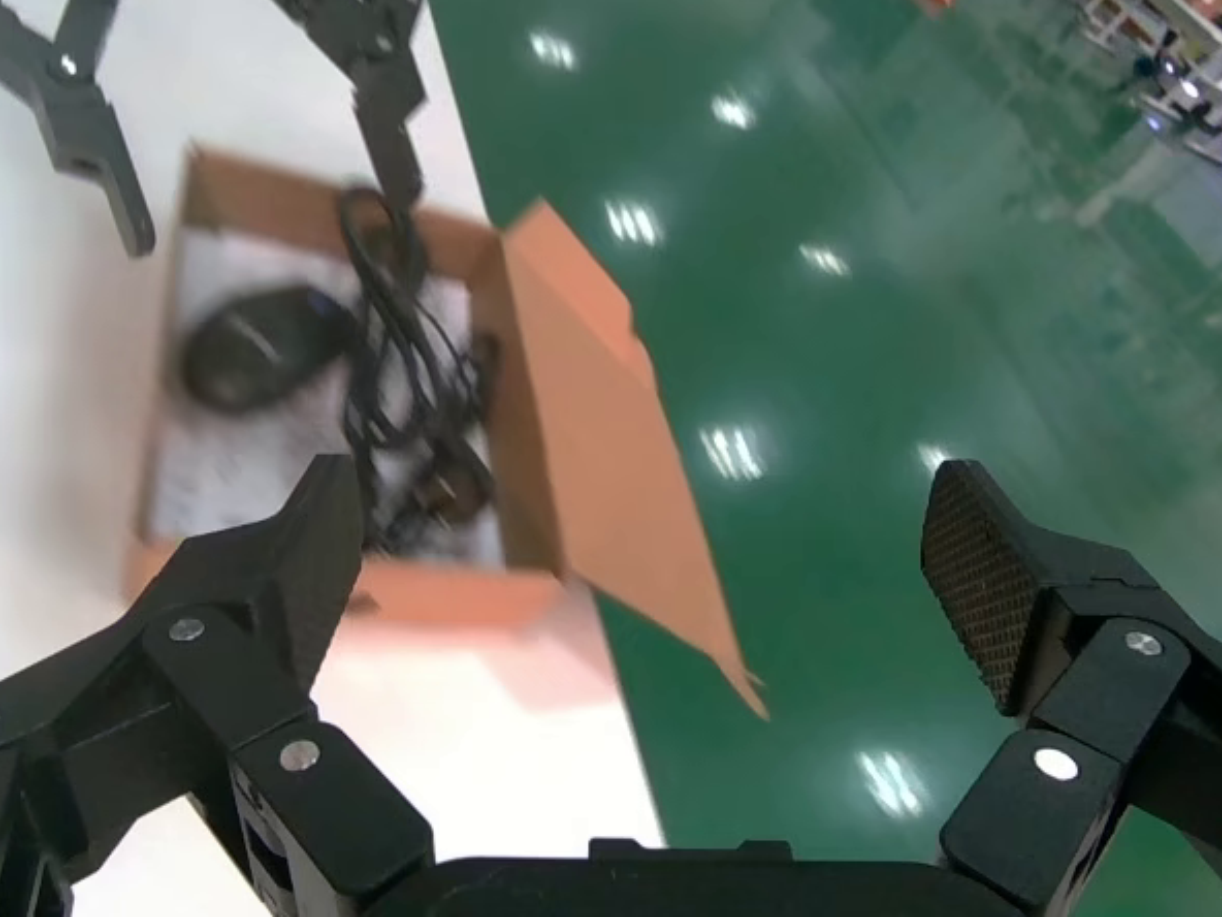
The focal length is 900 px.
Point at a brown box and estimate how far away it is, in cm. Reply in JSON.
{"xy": [597, 509], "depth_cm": 45.4}
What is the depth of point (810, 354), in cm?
206.9
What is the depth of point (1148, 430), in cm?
258.4
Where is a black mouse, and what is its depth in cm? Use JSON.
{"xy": [269, 339], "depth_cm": 41.4}
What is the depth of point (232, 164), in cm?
45.3
